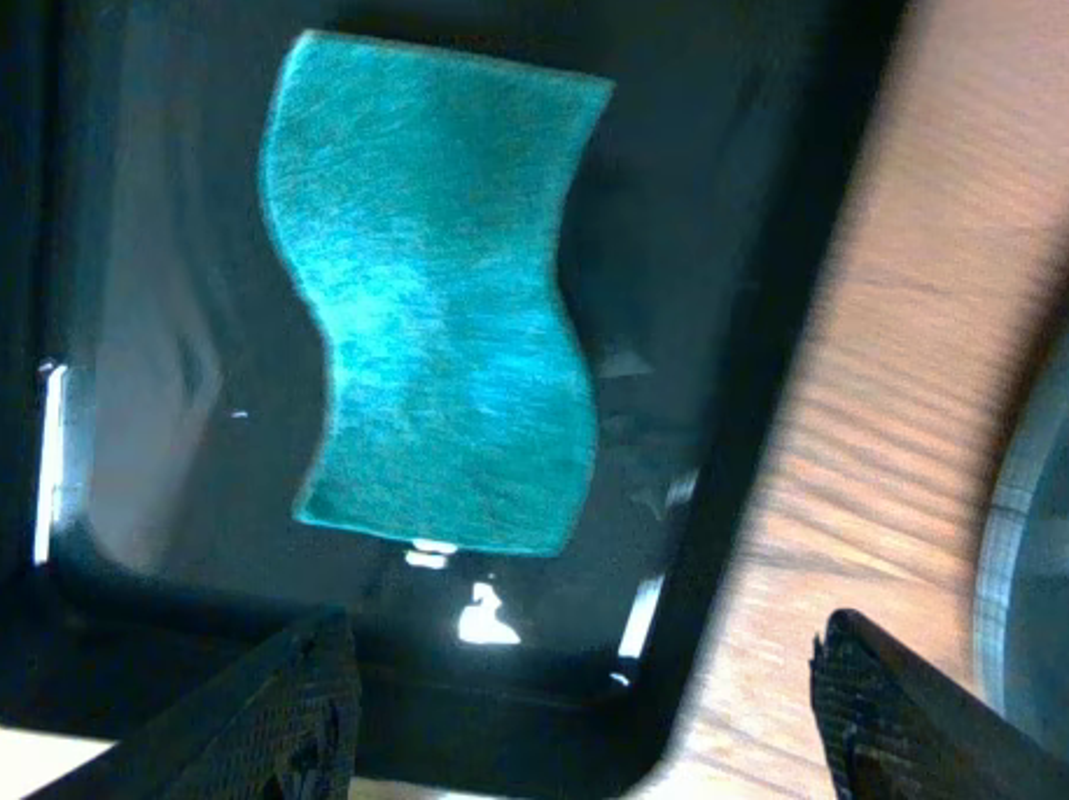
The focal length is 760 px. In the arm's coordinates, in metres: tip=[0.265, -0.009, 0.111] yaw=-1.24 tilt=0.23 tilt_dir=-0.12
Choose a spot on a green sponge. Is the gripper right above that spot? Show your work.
Green sponge: at (423, 148)
Going straight down, the gripper lands at: (545, 426)
Gap right in the image ~ -0.027 m
Gap up in the image ~ 0.064 m
Image right, in the arm's axes = (cos(yaw), sin(yaw)) = (cos(-1.24), sin(-1.24)) = (0.325, -0.946)
Image up, in the arm's axes = (-sin(yaw), cos(yaw)) = (0.946, 0.325)
Move = gap right * image right + gap up * image up = -0.027 * (0.325, -0.946) + 0.064 * (0.946, 0.325) = (0.052, 0.046) m
Goal = tip + move = (0.265, -0.009) + (0.052, 0.046) = (0.317, 0.037) m
Distance to move = sqrt(0.052**2 + 0.046**2) = 0.069 m
Lined up (within 0.02 m)? 0.069 >= 0.02, so no
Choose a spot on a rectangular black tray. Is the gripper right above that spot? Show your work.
Rectangular black tray: at (117, 558)
Going straight down, the gripper lands at: (545, 426)
Gap right in the image ~ -0.120 m
Gap up in the image ~ -0.047 m
Image right, in the arm's axes = (cos(yaw), sin(yaw)) = (cos(-1.24), sin(-1.24)) = (0.325, -0.946)
Image up, in the arm's axes = (-sin(yaw), cos(yaw)) = (0.946, 0.325)
Move = gap right * image right + gap up * image up = -0.120 * (0.325, -0.946) + (-0.047) * (0.946, 0.325) = (-0.083, 0.098) m
Goal = tip + move = (0.265, -0.009) + (-0.083, 0.098) = (0.182, 0.089) m
Distance to move = sqrt((-0.083)**2 + 0.098**2) = 0.128 m
Lined up (within 0.02 m)? 0.128 >= 0.02, so no
